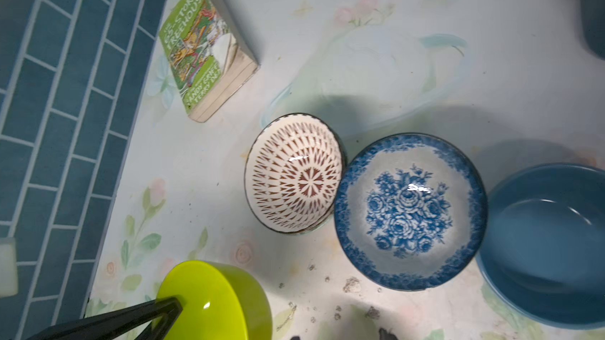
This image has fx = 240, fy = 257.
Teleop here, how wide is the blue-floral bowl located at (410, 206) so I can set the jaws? It measures about 117mm.
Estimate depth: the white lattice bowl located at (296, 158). It's 286mm away.
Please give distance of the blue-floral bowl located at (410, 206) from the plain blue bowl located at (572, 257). Estimated: 139mm.
